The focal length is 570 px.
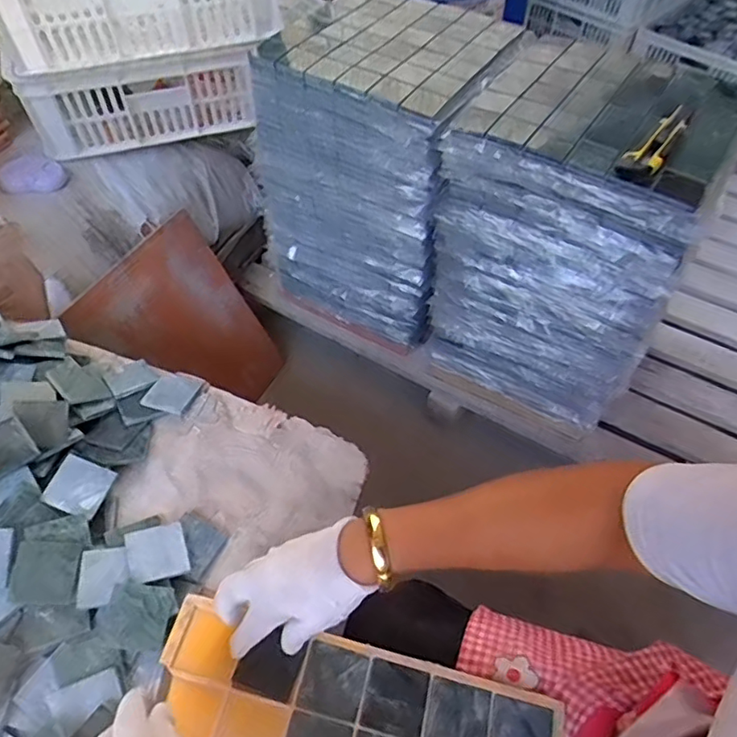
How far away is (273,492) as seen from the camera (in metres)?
0.570

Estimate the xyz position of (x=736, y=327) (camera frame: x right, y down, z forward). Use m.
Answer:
(0.794, -0.088, 1.232)

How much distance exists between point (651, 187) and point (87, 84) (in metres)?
0.834

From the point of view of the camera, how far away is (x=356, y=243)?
103.0 cm

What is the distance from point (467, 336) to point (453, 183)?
31.0 cm

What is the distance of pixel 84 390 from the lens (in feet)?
1.997

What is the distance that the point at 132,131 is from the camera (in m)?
0.984

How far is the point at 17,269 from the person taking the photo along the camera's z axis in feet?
2.774

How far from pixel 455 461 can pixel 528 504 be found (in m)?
0.756

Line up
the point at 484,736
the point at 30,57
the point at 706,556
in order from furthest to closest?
the point at 30,57
the point at 484,736
the point at 706,556

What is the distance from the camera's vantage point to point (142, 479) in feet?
1.885

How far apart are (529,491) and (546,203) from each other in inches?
19.18

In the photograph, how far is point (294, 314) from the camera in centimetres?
125.4

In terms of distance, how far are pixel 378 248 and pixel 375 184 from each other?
5.01 inches

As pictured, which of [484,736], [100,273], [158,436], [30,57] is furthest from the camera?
[100,273]

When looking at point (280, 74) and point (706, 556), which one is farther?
point (280, 74)

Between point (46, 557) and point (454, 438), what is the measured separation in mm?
813

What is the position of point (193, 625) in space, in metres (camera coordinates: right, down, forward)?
(-0.147, 0.216, 0.481)

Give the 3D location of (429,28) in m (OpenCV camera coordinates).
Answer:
(0.104, -0.582, 0.977)

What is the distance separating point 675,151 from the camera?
694 millimetres

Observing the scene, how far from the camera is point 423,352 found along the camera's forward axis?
1.156m

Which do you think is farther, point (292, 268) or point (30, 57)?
point (292, 268)

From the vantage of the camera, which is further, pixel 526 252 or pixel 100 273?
pixel 100 273
